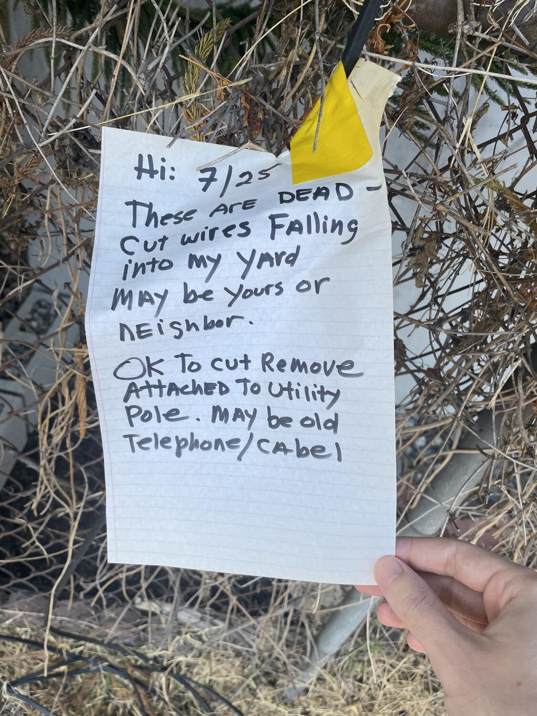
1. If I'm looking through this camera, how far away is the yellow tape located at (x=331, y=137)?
0.260 metres
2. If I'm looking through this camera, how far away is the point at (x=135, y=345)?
0.286 metres
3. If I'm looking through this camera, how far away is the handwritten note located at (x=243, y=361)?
0.286 metres
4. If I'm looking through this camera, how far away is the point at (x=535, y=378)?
0.342 metres
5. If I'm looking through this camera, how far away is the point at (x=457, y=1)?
0.254 metres
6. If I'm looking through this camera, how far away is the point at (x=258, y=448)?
0.289 metres
